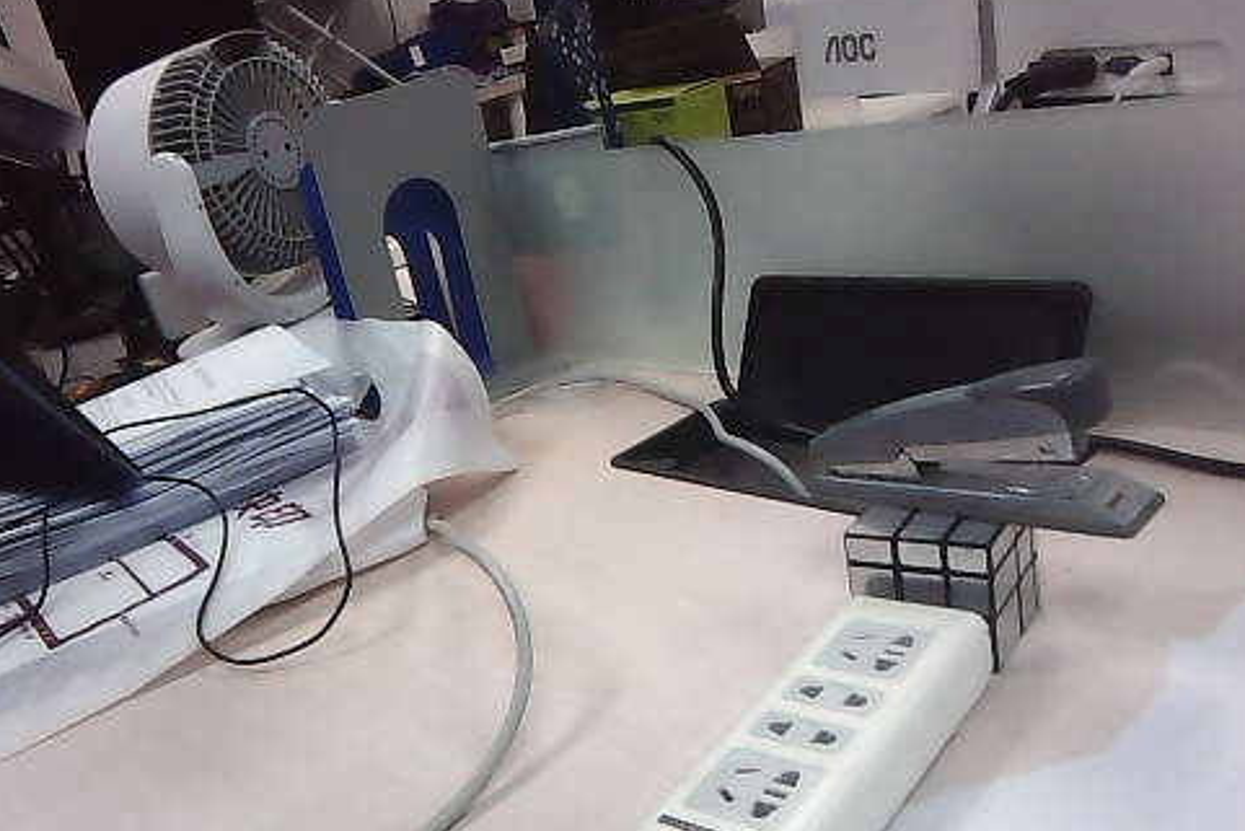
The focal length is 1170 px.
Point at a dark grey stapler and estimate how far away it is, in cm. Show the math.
Pixel: (990, 449)
Endpoints: (981, 520), (996, 375)
Size in the image = √((996 − 981)² + (520 − 375)²) = 146 px
Actual size ≈ 5.4 cm
Depth = focal length × actual size ÷ size in the image = 1170 × 5.4 ÷ 146 = 43.3 cm
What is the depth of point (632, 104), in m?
0.98
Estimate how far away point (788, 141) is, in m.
0.71
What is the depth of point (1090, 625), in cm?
47.5
